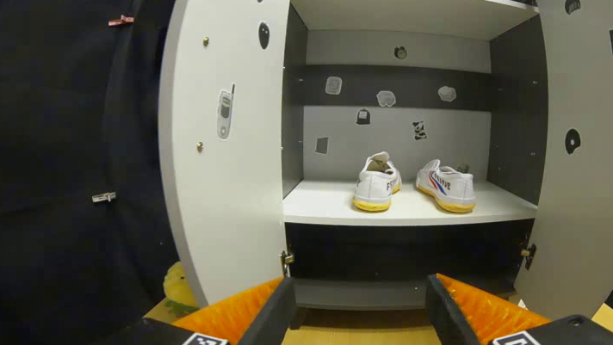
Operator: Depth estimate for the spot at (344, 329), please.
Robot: 54 centimeters
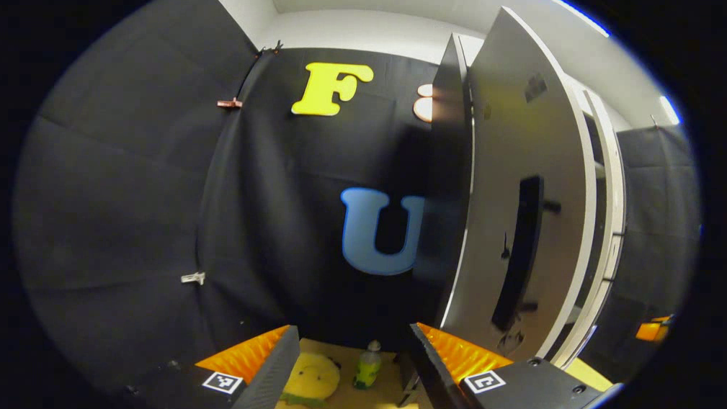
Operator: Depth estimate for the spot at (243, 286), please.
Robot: 68 centimeters
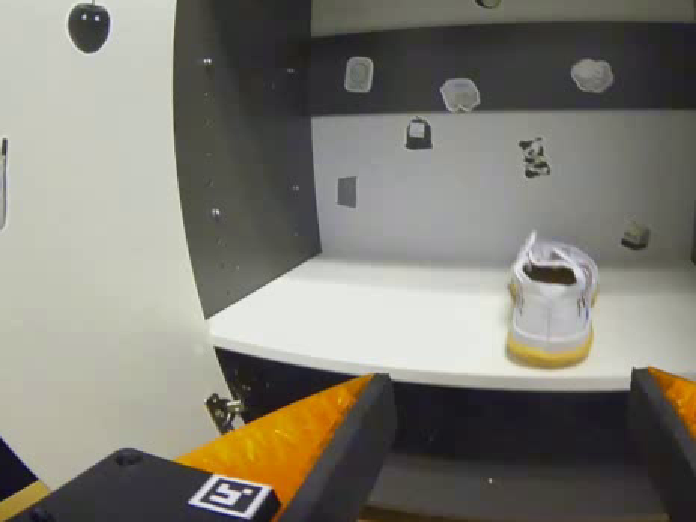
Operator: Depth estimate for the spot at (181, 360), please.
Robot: 42 centimeters
